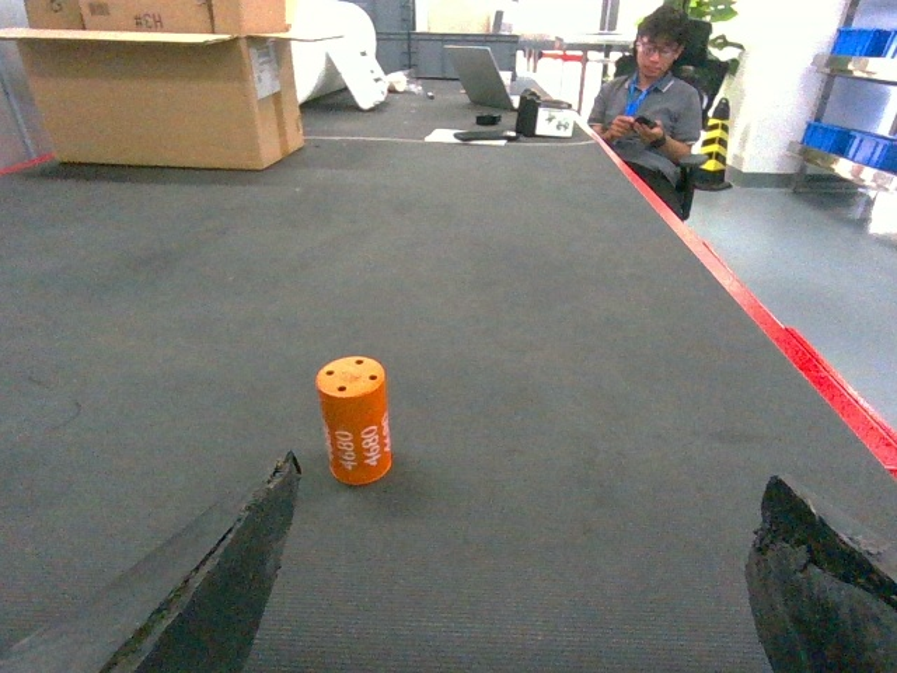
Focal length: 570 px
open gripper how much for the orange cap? I'd say 4.3 centimetres.
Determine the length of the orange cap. About 9.2 centimetres.
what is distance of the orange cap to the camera The orange cap sits about 36.7 centimetres away.
